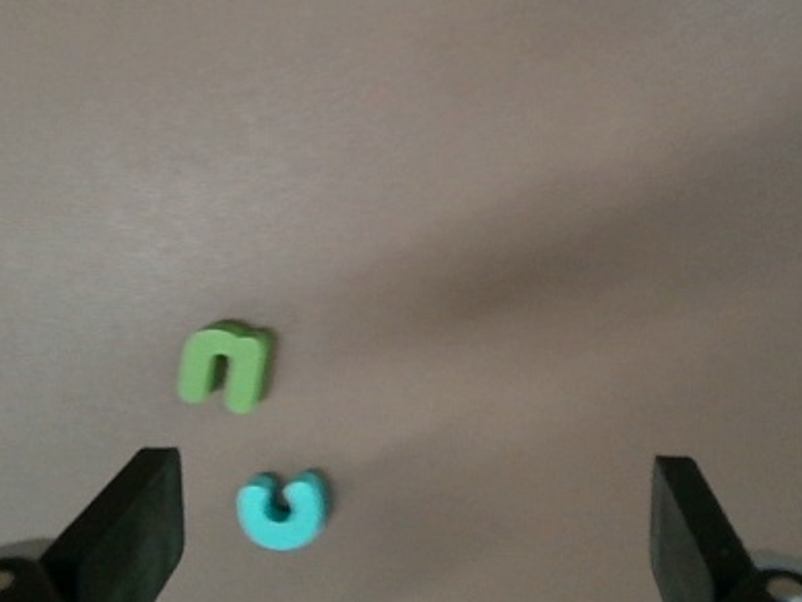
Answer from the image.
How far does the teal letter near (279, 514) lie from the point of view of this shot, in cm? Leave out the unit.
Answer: 24.5
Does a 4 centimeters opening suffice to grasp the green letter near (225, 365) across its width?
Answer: yes
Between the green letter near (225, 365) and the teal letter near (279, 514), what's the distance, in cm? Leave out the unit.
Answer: 4.9
